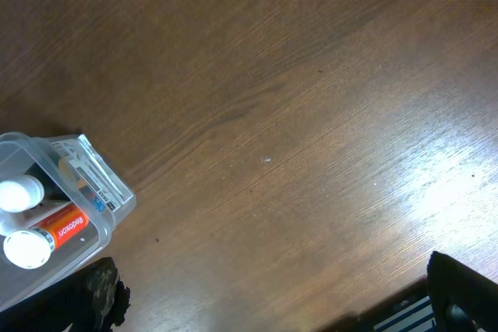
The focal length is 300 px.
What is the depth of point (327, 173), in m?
0.363
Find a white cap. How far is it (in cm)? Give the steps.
Location: (18, 193)
Edges: (13, 177), (25, 209)
Size in the image = sqrt((25 - 13)^2 + (209 - 177)^2) = 34 px
Real size ≈ 2.9 cm
Depth = focal length * real size / size in the image = 300 * 2.9 / 34 = 25.6 cm
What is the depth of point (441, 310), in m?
0.081
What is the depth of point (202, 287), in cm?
40.4
